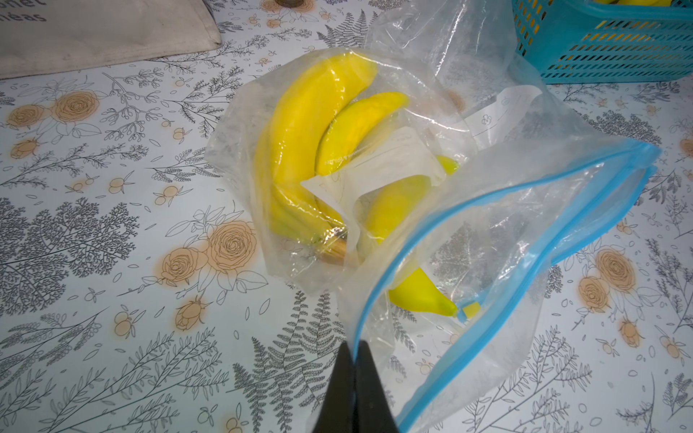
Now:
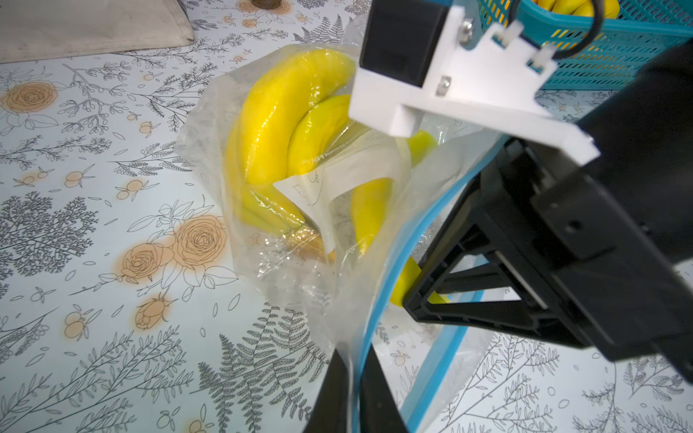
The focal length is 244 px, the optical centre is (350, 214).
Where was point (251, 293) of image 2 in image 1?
[280, 298]
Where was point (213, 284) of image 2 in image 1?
[245, 288]
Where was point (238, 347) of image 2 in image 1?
[269, 350]
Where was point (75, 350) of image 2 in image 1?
[124, 347]
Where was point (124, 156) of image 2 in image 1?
[160, 162]
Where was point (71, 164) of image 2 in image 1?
[113, 171]
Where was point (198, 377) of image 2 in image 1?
[233, 377]
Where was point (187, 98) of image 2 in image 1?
[216, 103]
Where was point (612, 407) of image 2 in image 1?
[649, 428]
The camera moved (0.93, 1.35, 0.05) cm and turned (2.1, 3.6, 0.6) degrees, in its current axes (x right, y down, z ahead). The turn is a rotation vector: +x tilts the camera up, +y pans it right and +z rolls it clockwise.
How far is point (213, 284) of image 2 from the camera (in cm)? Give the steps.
In image 1: (245, 288)
Lens distortion: small
Without the rotation = (245, 288) rotated by (-2.1, -3.6, -0.6) degrees = (226, 302)
Disparity in y = 302 − 284 = 18 px
Pixels from centre = 302 − 214 = 88 px
Depth = (focal length × move down − pixels from centre × move ahead) / disparity = (244 × 1.35 − 88 × 0.05) / 18 = (329.4 − 4.4) / 18 = 325 / 18 = 18.1 cm
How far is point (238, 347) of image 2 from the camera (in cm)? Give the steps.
In image 1: (269, 350)
Lens distortion: small, but non-square pixels can throw off triangulation
Depth by eye ≈ 17.5 cm
